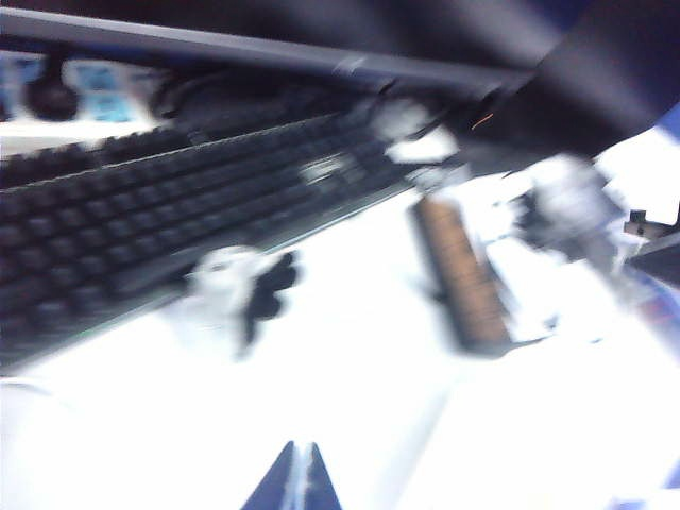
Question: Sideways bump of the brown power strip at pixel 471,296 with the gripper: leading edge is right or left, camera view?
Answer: right

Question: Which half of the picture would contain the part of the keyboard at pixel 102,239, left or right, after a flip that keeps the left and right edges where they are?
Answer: left

